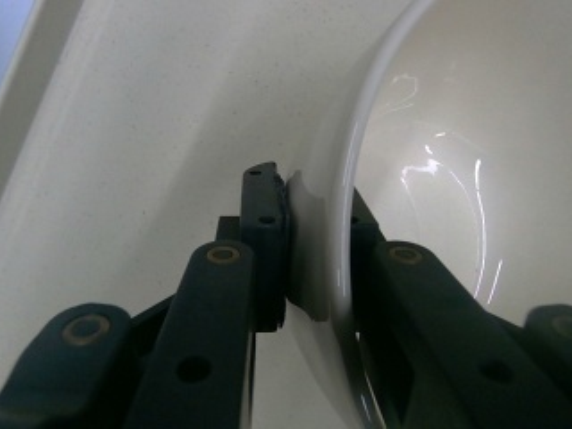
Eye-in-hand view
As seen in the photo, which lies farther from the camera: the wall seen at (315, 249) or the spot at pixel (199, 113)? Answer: It's the spot at pixel (199, 113).
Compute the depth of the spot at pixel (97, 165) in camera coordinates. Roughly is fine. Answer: Roughly 14 centimeters from the viewpoint.
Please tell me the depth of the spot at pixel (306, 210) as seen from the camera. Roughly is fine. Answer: About 9 centimeters from the camera.
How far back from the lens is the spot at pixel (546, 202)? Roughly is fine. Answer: About 13 centimeters from the camera.
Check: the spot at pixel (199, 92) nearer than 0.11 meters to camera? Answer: No
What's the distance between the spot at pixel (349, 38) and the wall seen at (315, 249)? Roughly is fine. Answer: Just about 10 centimeters.
